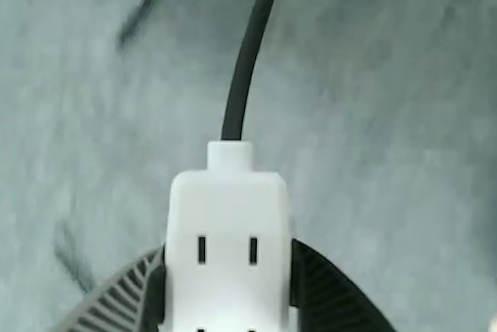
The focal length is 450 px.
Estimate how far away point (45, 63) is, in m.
0.25
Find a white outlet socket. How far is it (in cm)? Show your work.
Location: (228, 276)
Endpoints: (165, 258), (290, 261)
Apparent size = sqrt((290 - 165)^2 + (261 - 258)^2) = 125 px
Actual size ≈ 3.3 cm
Depth = focal length * actual size / apparent size = 450 * 3.3 / 125 = 11.9 cm
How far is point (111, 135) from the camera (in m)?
0.25
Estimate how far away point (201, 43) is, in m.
0.23
